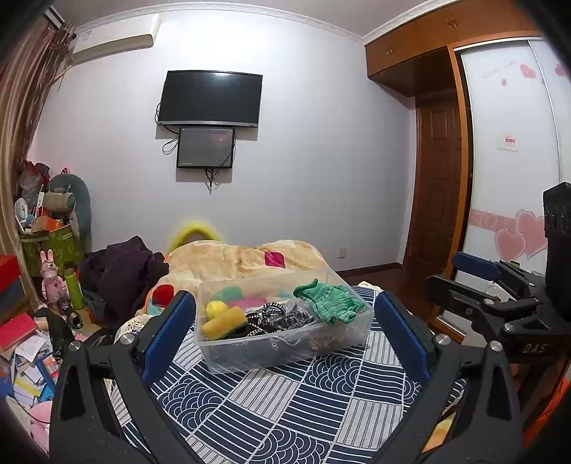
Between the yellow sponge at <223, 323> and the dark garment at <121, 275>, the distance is five hundred twenty-nine millimetres.
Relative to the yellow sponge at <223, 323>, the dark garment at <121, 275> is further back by two hundred seventy-seven millimetres.
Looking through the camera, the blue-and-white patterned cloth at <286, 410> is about two hundred four millimetres away.
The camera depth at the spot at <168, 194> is one thousand four hundred eleven millimetres.
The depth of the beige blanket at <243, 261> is eight hundred forty-eight millimetres.
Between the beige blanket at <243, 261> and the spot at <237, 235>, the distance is eight hundred fifty millimetres.
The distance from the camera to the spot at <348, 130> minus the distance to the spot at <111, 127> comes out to six hundred sixty-eight millimetres.
